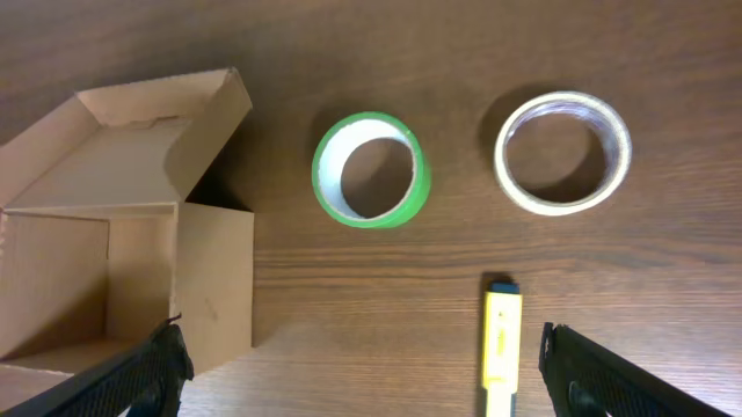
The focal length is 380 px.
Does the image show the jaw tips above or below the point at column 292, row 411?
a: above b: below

a

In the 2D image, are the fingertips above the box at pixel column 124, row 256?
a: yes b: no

b

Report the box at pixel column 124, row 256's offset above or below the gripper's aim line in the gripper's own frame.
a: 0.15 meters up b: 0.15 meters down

b

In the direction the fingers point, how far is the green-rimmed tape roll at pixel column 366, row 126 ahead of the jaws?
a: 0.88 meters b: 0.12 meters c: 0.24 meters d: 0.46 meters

c

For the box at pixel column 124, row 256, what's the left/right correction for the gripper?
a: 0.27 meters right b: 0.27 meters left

b

